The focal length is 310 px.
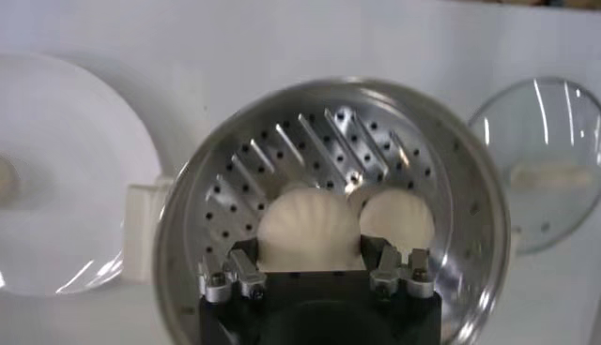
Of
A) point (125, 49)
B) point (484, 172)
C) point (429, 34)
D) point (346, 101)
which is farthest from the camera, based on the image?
point (429, 34)

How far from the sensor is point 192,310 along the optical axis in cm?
28.4

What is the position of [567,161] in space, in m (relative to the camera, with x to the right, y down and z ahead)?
(0.452, -0.028, 0.521)

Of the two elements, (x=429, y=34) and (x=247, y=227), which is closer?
(x=247, y=227)

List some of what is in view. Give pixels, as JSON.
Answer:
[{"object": "baozi", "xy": [310, 228]}]

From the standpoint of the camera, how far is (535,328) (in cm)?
58.7

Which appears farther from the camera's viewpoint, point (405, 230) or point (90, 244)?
point (90, 244)

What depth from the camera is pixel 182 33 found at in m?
0.399

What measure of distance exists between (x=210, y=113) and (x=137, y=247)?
0.741 ft

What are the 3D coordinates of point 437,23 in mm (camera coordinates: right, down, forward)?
(196, -224, 445)

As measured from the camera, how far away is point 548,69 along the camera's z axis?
484mm

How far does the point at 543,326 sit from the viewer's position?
58.8 cm

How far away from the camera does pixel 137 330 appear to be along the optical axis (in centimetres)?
48.0

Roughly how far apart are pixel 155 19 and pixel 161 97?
0.098 m

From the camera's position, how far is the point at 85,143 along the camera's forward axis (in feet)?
1.331

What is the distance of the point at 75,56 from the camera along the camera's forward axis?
386 mm

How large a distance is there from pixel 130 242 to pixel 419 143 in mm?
283

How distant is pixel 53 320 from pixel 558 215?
83.1 cm
